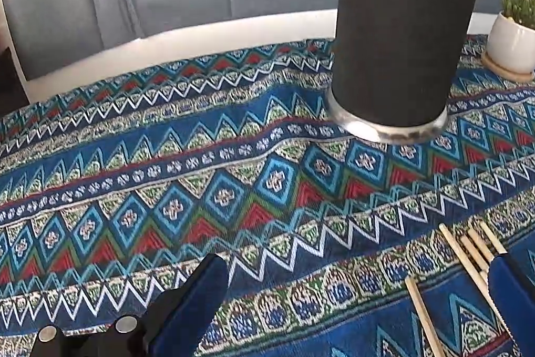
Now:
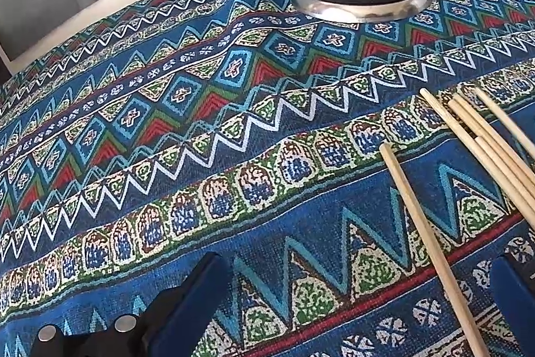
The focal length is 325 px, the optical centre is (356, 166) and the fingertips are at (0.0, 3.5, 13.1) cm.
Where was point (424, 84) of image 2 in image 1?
[442, 218]
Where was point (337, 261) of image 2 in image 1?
out of view
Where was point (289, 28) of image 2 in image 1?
[324, 140]
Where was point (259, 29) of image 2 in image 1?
[298, 140]
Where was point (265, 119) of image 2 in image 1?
[310, 243]
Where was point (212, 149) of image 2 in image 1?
[261, 262]
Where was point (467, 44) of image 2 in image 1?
[479, 173]
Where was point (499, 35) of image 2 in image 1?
[506, 161]
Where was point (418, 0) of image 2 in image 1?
[439, 121]
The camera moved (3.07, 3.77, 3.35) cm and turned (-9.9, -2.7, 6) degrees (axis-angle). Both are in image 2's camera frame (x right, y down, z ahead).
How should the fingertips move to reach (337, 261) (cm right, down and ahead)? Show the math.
Same point in image 1: out of view, so can't triangulate
Depth by eye ≈ 11.8 cm
Right of the camera ≈ -0.7 cm
Down from the camera ≈ 3.6 cm
Offset = (right, down, depth) - fingertips = (-0.7, 3.6, 11.8) - (0.0, 3.5, 13.1) = (-0.7, 0.1, -1.3) cm
Is that point where the fingertips would close? yes
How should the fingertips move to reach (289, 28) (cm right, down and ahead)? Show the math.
Same point in image 1: (324, 140)
Lens distortion: too large to triangulate
Depth by eye ≈ 21.4 cm
Right of the camera ≈ -4.8 cm
Down from the camera ≈ -9.9 cm
Offset = (right, down, depth) - fingertips = (-4.8, -9.9, 21.4) - (0.0, 3.5, 13.1) = (-4.8, -13.4, 8.3) cm
Is that point where the fingertips would close? no
